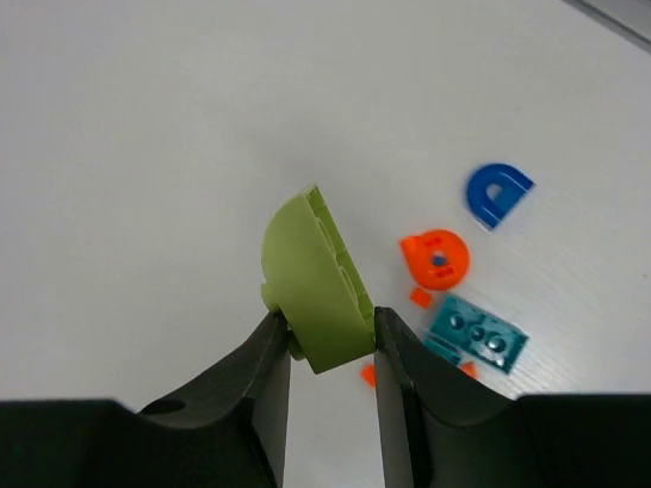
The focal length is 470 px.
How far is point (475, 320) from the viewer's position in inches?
13.25

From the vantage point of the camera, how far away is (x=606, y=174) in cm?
33.7

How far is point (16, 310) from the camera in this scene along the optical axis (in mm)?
437

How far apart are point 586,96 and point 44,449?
0.400 m

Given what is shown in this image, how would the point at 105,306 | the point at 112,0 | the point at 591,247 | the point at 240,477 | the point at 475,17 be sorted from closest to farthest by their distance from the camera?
the point at 240,477
the point at 591,247
the point at 475,17
the point at 105,306
the point at 112,0

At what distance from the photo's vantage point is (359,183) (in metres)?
0.377

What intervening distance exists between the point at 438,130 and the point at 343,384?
21.2 cm

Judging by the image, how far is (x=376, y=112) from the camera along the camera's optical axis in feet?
1.246

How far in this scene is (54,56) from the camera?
0.454 metres

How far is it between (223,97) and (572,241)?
307 millimetres

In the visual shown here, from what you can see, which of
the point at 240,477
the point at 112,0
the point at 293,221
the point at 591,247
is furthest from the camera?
the point at 112,0

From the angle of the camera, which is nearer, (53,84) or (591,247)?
(591,247)

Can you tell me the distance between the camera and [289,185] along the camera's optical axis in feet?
1.279

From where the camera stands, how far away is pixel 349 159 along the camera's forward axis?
381 mm

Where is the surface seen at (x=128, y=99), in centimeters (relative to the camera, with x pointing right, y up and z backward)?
(-17.9, 13.1, -43.2)

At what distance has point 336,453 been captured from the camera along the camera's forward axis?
36.1cm

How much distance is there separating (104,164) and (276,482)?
0.406m

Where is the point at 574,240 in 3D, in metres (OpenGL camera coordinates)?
(0.183, 0.003, -0.338)

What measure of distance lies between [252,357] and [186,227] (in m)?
0.324

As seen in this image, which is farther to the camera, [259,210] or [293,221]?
[259,210]

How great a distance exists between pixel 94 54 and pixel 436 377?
0.473m

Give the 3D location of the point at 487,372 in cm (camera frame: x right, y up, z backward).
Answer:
(12.0, -9.6, -34.2)
